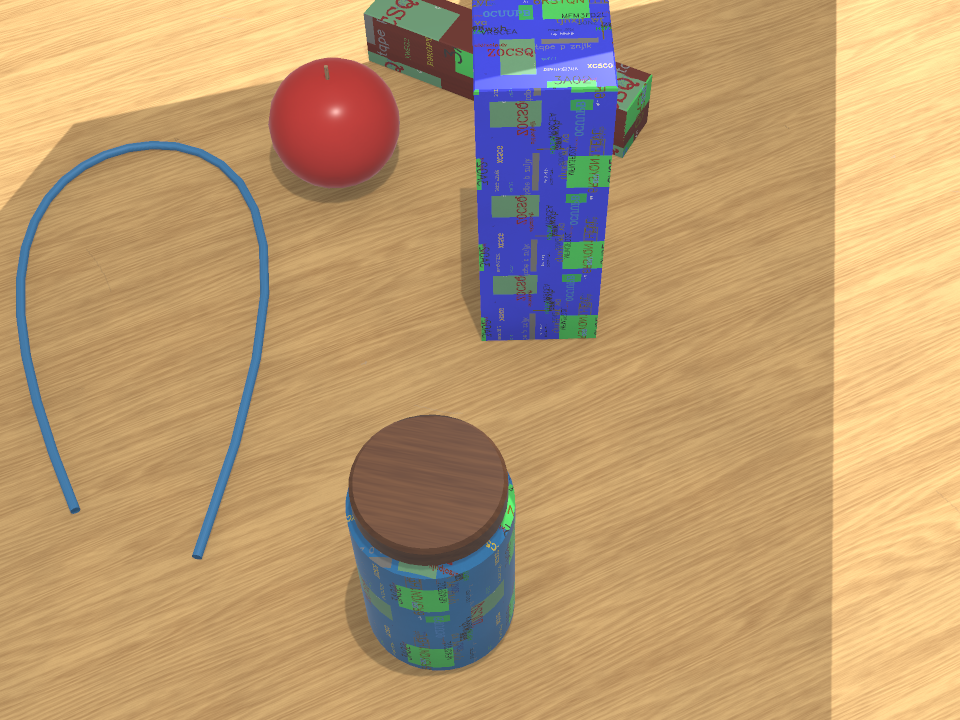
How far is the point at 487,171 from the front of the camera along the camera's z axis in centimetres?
68.1

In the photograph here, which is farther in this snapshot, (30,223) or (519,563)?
(30,223)

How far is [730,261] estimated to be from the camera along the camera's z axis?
83.5 centimetres

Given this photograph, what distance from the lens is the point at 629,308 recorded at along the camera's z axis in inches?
32.12

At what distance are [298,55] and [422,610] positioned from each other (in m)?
0.484

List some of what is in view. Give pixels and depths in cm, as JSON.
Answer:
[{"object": "box", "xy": [542, 163], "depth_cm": 67.6}]

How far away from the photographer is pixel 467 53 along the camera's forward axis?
34.92 inches

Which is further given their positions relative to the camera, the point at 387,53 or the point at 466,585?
the point at 387,53

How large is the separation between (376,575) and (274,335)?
24.5cm

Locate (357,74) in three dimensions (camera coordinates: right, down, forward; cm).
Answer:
(-7.7, -17.9, 83.2)

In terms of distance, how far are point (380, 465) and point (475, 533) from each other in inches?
2.18

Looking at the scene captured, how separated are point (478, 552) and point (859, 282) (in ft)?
1.170

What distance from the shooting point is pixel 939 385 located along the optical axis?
779 millimetres

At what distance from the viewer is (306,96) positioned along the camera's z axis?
82.1cm

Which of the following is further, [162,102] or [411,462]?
[162,102]

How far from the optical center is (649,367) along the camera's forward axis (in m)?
0.791

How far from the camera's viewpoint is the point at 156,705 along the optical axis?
678mm

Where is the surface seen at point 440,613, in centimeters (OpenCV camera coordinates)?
(-1.9, 11.9, 62.1)
